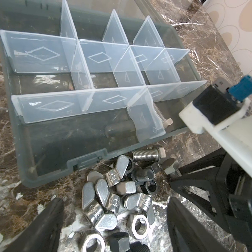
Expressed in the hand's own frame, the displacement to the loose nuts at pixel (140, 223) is 34 mm right, 94 mm down and 45 mm forward.
